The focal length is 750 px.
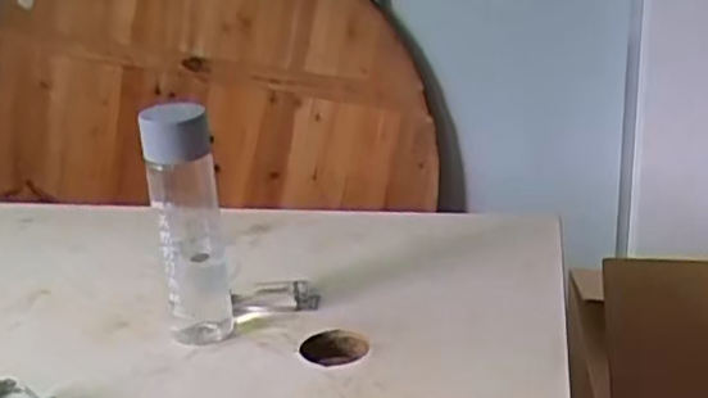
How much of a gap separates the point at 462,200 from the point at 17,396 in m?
1.41

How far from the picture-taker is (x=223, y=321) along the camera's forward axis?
0.68 meters

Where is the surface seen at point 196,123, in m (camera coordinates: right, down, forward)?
(-0.128, -0.061, 0.611)

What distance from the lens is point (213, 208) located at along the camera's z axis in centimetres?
67.0

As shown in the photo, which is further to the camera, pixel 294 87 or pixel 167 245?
pixel 294 87

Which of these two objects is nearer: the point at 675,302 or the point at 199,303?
the point at 199,303

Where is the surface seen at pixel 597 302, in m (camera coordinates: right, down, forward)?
(0.376, 0.160, 1.162)

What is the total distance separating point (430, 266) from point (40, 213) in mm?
508

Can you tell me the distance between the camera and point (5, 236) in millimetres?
954

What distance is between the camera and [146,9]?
5.263 feet

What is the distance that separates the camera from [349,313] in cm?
70.0

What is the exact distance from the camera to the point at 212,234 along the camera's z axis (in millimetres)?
672

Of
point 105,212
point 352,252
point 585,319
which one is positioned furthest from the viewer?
point 585,319

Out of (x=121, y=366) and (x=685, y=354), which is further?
(x=685, y=354)

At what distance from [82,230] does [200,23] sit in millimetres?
744

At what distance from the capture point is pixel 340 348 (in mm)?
660

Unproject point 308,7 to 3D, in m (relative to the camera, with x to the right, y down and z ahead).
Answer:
(-0.099, -0.417, 1.634)

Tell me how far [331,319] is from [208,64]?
97.2 centimetres

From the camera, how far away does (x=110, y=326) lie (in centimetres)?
67.2

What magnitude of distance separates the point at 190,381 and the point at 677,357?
0.68 m

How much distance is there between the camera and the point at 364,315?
69.9 centimetres

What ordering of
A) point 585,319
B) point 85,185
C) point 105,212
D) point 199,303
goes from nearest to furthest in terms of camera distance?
1. point 199,303
2. point 105,212
3. point 585,319
4. point 85,185

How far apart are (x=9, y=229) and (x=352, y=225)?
441mm
